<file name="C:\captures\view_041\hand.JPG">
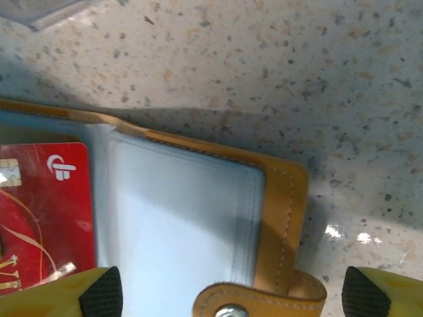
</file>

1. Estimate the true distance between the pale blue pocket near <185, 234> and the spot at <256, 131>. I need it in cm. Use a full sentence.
The vector from the pale blue pocket near <185, 234> to the spot at <256, 131> has a length of 4.7 cm.
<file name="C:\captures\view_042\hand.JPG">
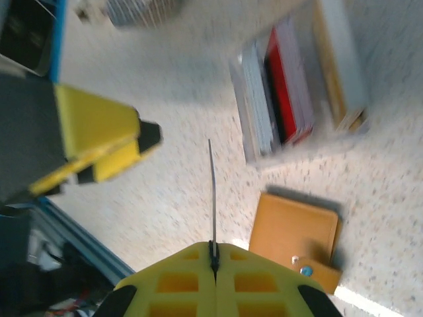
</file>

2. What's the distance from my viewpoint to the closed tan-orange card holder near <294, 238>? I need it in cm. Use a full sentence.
Judging by eye, the closed tan-orange card holder near <294, 238> is 23.2 cm from the camera.
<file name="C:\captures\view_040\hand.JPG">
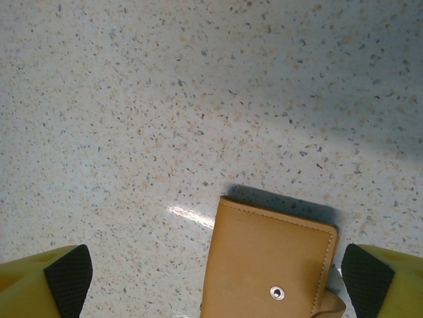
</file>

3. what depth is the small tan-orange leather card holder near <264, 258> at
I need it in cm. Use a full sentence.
Relative to the camera, the small tan-orange leather card holder near <264, 258> sits at a depth of 16.5 cm.
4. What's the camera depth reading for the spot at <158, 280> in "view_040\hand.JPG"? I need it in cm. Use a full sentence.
The depth at the spot at <158, 280> in "view_040\hand.JPG" is 22.1 cm.
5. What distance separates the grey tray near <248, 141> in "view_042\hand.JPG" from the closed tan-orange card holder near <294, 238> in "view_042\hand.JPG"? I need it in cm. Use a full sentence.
The closed tan-orange card holder near <294, 238> in "view_042\hand.JPG" lies at a distance from the grey tray near <248, 141> in "view_042\hand.JPG" of about 10.8 cm.
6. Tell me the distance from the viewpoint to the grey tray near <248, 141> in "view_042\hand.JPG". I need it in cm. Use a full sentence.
From the lens, the grey tray near <248, 141> in "view_042\hand.JPG" is about 27.9 cm away.
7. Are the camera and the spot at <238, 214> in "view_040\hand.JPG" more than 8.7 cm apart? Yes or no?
yes
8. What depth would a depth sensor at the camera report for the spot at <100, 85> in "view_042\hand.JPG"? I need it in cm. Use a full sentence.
The z-distance from the camera to the spot at <100, 85> in "view_042\hand.JPG" is 48.1 cm.
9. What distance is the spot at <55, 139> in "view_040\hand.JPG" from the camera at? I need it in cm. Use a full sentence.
The spot at <55, 139> in "view_040\hand.JPG" sits 24.6 cm from the camera.
